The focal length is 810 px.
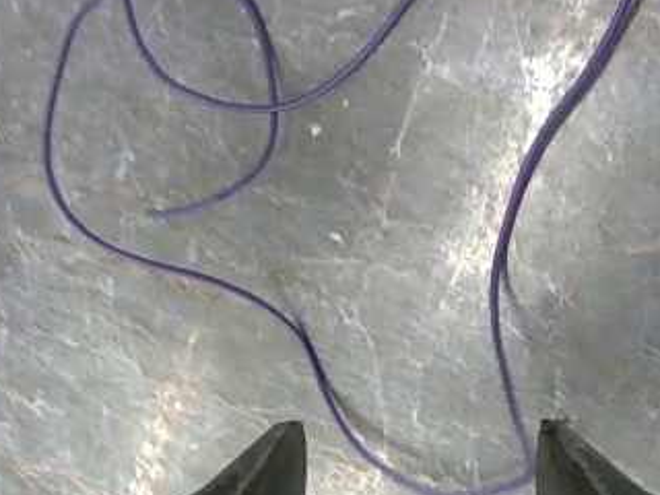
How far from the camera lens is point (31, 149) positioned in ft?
0.86

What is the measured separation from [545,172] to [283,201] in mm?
70

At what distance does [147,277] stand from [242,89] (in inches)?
2.62

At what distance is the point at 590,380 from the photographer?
0.555ft

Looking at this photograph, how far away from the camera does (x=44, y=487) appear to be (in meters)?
0.30

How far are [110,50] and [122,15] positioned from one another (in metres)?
0.01

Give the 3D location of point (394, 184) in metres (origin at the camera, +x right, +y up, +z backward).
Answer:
(0.015, 0.014, -0.189)

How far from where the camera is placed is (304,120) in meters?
0.20

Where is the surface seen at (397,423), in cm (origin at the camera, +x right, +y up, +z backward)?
(1.7, -4.5, -20.2)

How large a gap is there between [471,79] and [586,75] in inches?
0.99

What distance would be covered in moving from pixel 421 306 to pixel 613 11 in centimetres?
7.7

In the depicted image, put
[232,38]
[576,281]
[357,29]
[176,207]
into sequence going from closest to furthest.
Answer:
1. [576,281]
2. [357,29]
3. [232,38]
4. [176,207]

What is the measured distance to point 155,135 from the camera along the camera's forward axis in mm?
230

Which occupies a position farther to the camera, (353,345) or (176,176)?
(176,176)

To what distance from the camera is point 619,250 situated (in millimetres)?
161

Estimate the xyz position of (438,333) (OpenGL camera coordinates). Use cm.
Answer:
(2.6, -2.0, -19.0)

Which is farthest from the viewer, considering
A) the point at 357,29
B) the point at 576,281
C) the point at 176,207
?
the point at 176,207

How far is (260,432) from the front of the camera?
22.9 cm

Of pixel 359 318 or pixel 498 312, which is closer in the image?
pixel 498 312

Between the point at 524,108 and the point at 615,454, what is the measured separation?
78 millimetres

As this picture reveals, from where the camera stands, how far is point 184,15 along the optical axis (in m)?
0.22

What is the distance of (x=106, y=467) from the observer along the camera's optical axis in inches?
10.78

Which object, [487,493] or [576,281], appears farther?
[487,493]
